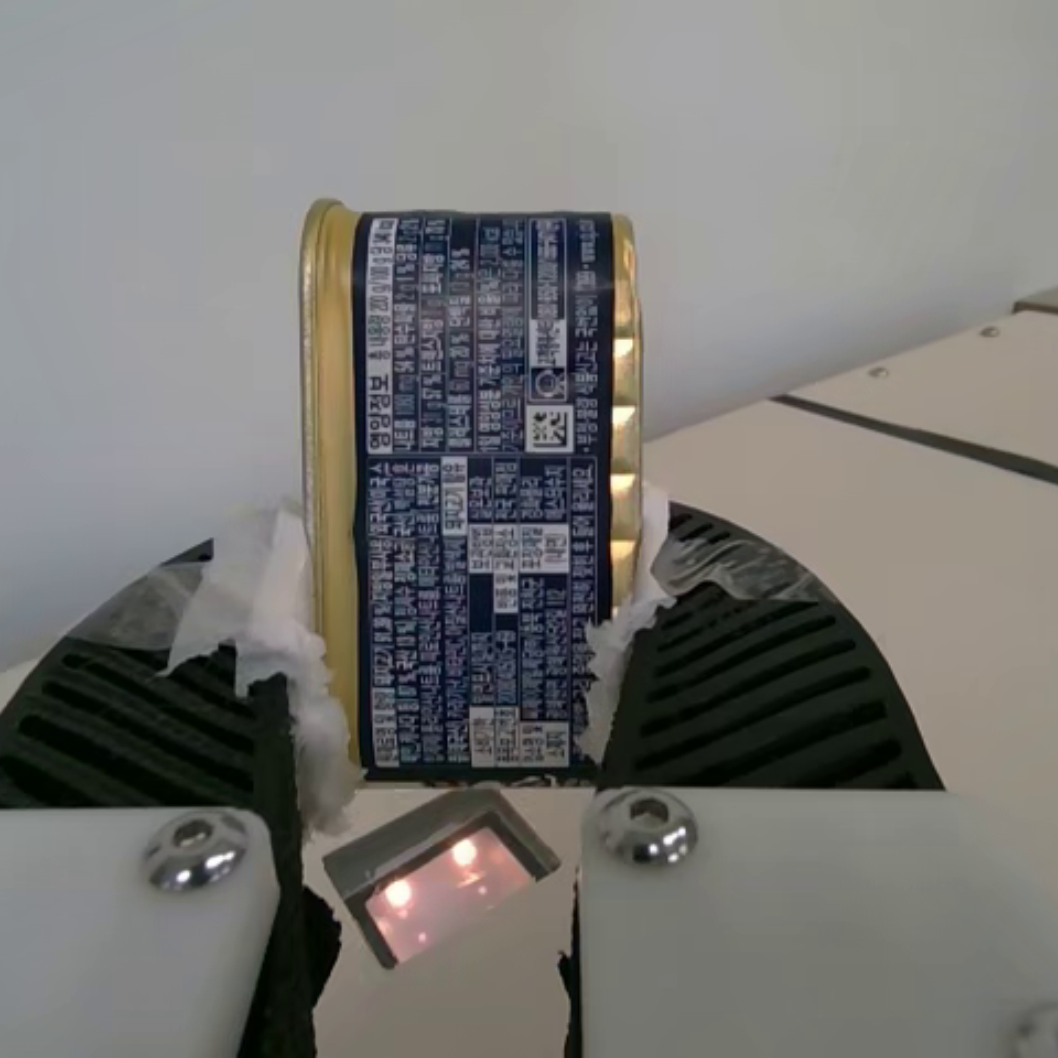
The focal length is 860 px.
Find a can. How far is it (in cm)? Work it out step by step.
Pixel: (411, 417)
Opposite edges: (470, 214), (470, 776)
Apparent size = 776 - 214 = 562 px
Real size ~ 7.4 cm
Depth = focal length * real size / apparent size = 860 * 7.4 / 562 = 11.3 cm
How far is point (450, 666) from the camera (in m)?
0.115
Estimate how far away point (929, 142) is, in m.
0.665
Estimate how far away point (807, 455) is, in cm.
52.3
